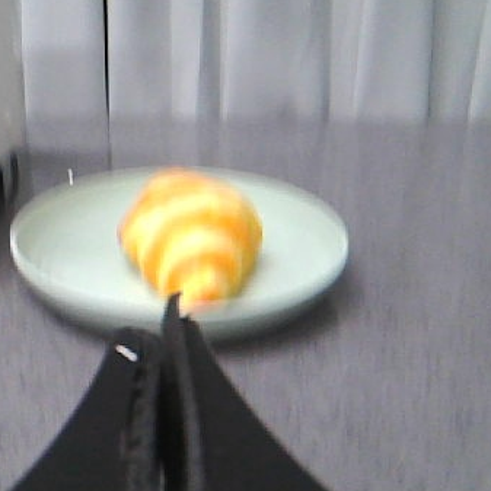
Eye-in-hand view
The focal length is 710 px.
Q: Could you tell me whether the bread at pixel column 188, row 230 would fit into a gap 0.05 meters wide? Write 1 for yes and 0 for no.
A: 0
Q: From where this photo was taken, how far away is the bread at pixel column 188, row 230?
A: 38.5 centimeters
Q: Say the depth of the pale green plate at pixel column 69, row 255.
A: 43.6 centimeters
